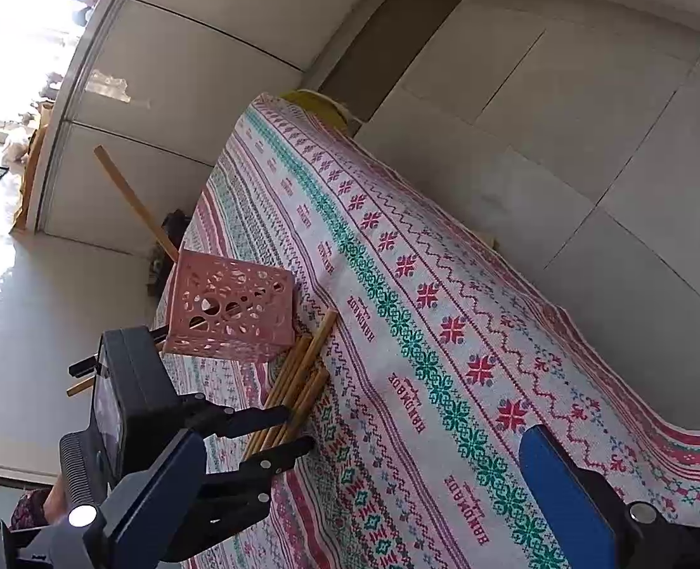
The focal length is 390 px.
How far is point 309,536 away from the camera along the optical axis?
25.0cm

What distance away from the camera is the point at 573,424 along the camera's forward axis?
0.454 ft

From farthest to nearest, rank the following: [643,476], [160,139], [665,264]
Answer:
[160,139], [665,264], [643,476]

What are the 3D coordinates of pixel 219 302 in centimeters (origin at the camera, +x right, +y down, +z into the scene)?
(-9.9, 1.2, 28.7)

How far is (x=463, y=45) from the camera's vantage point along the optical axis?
2.327 ft

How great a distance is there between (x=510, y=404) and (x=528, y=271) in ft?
1.30

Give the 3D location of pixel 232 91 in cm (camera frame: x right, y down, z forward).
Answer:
(-35.5, -59.1, 104.5)

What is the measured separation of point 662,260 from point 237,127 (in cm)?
67.0

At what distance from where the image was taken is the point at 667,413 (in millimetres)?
316

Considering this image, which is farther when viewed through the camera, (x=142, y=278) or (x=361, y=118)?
(x=142, y=278)

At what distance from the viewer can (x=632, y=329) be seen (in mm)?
376

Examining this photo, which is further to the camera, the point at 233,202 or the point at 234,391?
the point at 233,202

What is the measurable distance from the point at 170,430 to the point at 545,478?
0.17m

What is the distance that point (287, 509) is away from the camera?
27.9 cm

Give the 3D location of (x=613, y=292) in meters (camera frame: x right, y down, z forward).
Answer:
(0.324, 0.002, 0.405)

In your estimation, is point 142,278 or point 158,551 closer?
point 158,551

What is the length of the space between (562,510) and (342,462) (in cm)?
19.2

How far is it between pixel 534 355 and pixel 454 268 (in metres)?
0.07

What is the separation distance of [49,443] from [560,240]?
0.99 metres

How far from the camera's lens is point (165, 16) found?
813mm

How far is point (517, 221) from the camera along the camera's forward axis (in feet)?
1.77

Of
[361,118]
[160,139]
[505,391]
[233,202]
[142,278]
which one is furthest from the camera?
[142,278]

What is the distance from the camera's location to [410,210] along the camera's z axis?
0.905ft
